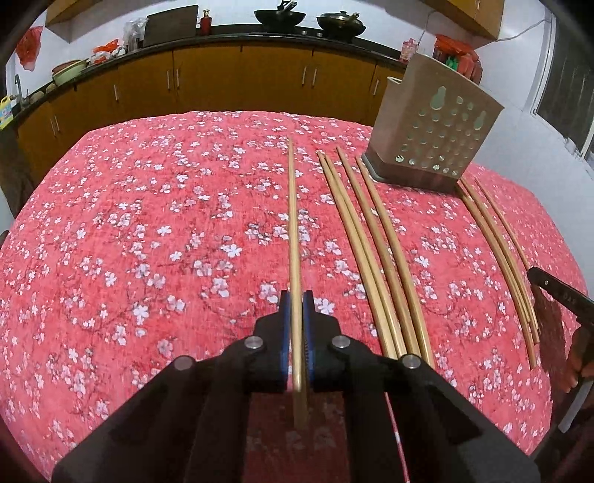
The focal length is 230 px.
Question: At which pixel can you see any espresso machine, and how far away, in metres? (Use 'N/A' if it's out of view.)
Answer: N/A

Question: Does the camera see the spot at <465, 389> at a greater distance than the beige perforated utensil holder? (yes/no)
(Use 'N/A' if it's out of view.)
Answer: no

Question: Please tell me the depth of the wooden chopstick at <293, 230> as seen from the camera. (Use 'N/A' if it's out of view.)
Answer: 0.156 m

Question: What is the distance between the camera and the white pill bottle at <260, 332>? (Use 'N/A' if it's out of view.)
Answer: N/A

